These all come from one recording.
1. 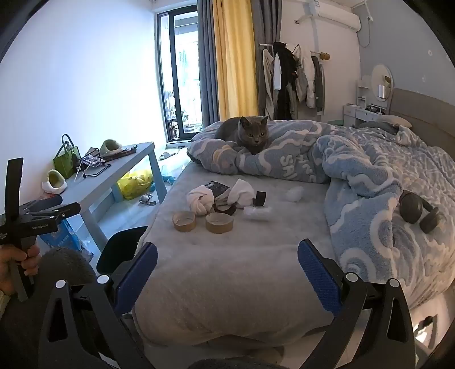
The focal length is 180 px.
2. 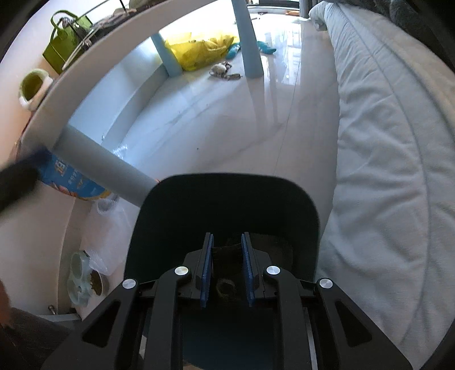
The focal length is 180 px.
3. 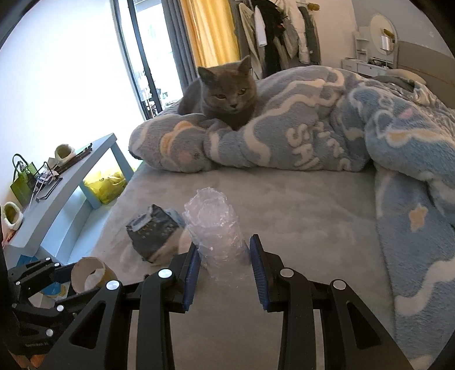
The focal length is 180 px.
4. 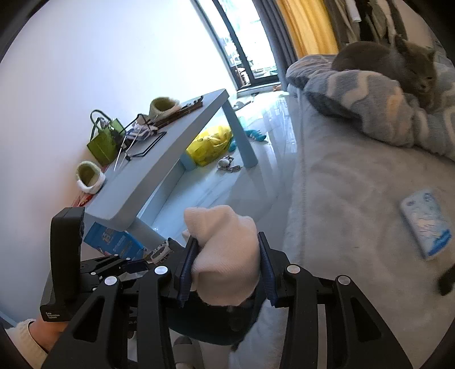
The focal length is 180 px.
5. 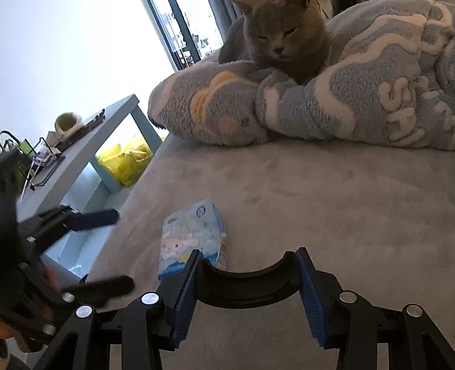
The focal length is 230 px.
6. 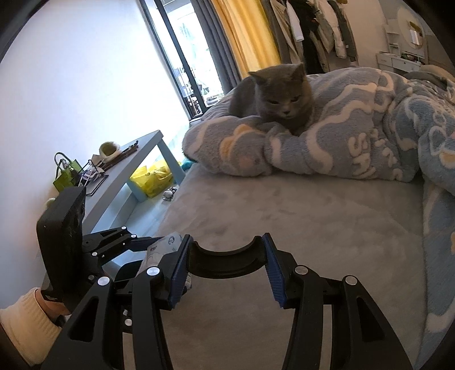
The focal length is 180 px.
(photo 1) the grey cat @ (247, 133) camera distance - 0.554 metres
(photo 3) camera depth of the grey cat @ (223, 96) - 0.291 metres
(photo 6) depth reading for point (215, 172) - 0.324 metres
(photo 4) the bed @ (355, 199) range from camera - 0.155 metres
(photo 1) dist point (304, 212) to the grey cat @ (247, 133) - 0.318 metres
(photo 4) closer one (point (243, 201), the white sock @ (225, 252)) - The white sock @ (225, 252)
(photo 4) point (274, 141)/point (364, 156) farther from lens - Point (274, 141)
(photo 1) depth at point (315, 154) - 0.511 metres
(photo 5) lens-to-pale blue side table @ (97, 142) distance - 0.642 metres
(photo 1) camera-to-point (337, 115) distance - 1.982 metres
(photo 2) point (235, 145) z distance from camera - 0.541 metres
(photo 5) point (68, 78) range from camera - 1.012 metres
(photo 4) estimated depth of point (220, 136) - 1.164 metres
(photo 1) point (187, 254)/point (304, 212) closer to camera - Point (187, 254)
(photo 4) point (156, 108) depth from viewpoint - 0.621 metres
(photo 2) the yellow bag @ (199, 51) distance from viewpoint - 0.666 metres
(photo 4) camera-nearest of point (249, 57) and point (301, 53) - Point (301, 53)
